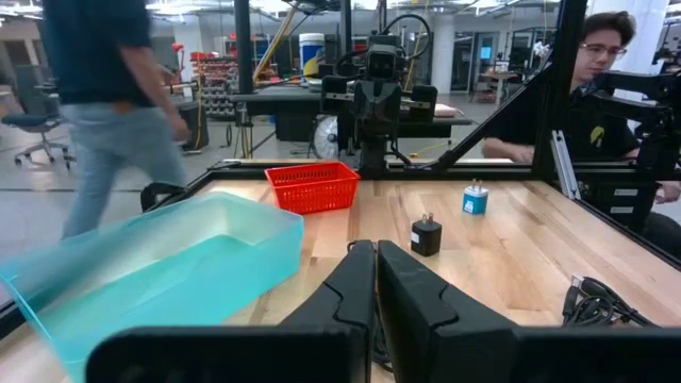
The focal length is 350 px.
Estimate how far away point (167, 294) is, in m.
0.30
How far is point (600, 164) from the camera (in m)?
0.73
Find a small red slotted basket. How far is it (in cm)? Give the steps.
Position in the image: (315, 187)
Endpoints: (274, 192), (356, 184)
Apparent size = sqrt((356 - 274)^2 + (192 - 184)^2) = 82 px
Physical size ≈ 13.9 cm
Distance from the camera = focal length * physical size / apparent size = 350 * 13.9 / 82 = 59.3 cm
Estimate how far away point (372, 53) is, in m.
0.54
